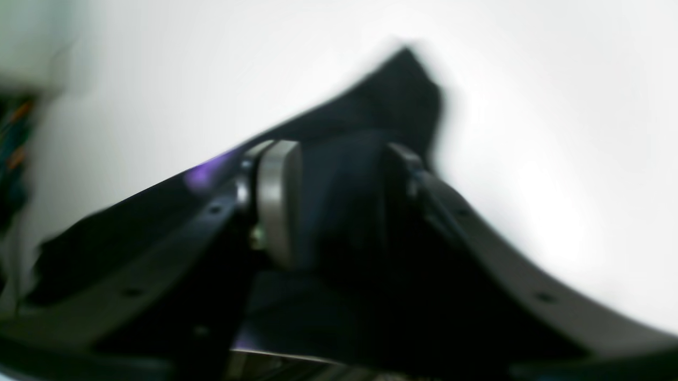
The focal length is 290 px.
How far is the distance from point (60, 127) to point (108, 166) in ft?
0.84

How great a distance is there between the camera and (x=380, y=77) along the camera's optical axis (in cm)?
21.1

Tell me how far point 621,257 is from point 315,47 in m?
0.25

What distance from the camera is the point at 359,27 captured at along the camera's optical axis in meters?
0.23

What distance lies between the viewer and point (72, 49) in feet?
1.90

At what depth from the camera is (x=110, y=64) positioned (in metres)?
0.48

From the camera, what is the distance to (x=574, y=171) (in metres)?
0.15

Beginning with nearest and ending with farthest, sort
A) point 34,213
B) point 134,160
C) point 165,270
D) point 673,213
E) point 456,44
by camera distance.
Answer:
point 165,270 < point 673,213 < point 456,44 < point 134,160 < point 34,213

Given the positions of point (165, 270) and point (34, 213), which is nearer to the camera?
point (165, 270)

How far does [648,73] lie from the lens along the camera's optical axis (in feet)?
0.47

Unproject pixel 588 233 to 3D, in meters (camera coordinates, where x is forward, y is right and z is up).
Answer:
(0.148, 0.126, -0.022)

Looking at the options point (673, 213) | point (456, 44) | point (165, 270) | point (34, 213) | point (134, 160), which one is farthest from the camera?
point (34, 213)

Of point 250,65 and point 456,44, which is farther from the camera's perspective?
point 250,65

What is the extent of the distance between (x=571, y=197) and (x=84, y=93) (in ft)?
2.35

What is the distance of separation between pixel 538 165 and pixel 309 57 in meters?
0.19

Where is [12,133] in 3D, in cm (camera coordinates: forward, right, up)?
(63.7, -72.6, 12.6)

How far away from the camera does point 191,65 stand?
0.35 metres

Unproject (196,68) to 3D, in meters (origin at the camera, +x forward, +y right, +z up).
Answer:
(0.347, -0.169, 0.144)

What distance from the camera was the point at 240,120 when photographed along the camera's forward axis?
294 mm

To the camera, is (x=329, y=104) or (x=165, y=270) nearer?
(x=165, y=270)

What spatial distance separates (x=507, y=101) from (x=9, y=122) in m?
0.95

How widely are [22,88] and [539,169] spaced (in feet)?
3.16

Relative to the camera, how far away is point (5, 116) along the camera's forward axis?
63.2 cm
